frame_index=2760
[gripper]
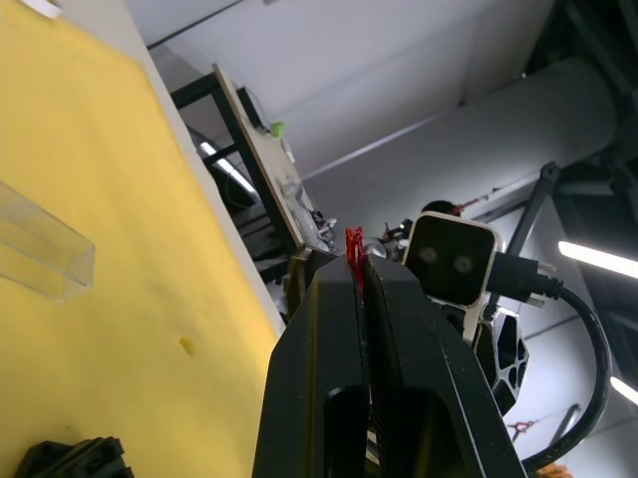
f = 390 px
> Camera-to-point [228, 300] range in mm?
About 493 millimeters.
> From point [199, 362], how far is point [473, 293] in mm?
About 252 millimeters.
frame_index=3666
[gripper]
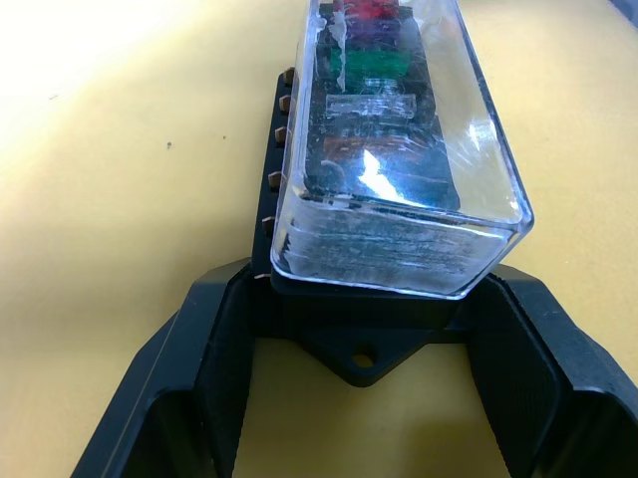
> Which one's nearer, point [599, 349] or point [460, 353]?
Point [599, 349].
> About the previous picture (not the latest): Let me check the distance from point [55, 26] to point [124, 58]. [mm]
About 154 millimeters.
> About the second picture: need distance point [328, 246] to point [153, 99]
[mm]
About 115 millimeters.
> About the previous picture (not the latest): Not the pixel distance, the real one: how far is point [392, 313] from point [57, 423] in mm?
About 202 millimeters.
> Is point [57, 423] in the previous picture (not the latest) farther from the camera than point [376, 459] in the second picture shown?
Yes.
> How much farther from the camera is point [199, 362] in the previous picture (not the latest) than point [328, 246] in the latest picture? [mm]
280 millimeters.
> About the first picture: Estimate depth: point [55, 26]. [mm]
About 383 millimeters.
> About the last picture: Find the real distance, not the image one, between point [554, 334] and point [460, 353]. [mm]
About 26 millimeters.
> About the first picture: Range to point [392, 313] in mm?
About 69 millimeters.
